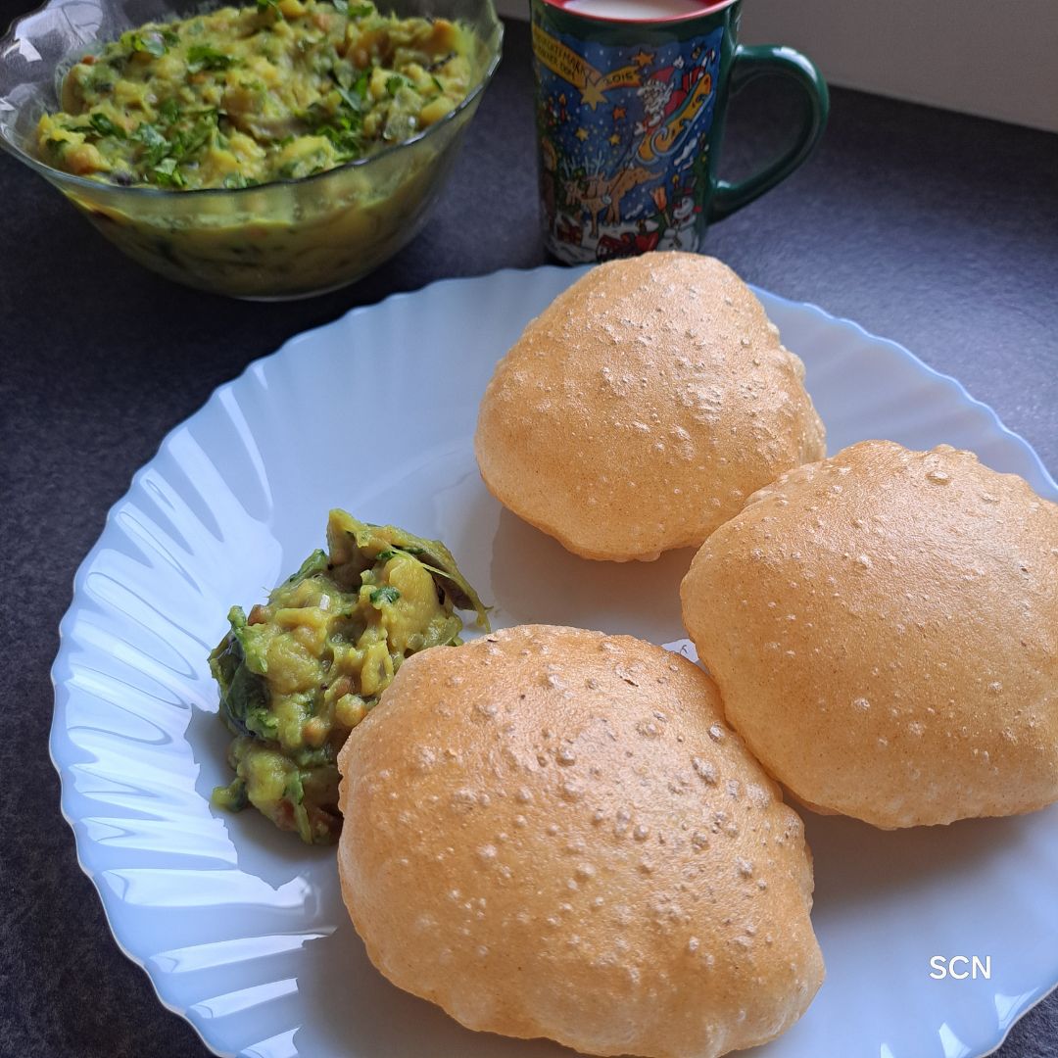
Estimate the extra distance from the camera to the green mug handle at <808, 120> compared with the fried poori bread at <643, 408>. 8.6 cm.
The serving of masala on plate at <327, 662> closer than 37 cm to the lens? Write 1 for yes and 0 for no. 0
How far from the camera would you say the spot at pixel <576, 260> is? 60.0 cm.
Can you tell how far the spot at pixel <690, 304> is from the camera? 50.8 cm.
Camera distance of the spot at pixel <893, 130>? 68.6 cm.
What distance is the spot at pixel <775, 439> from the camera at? 48.9 cm.
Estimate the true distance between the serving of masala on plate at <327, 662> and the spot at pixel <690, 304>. 16.1 cm.
